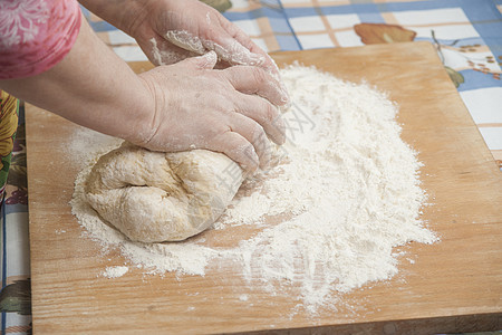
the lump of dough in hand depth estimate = 89.4cm.
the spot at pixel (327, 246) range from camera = 89.1cm.
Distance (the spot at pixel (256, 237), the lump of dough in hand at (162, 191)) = 11.5cm.
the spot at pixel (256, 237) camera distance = 90.8cm.
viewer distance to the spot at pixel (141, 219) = 86.7cm.
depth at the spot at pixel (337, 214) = 92.5cm.
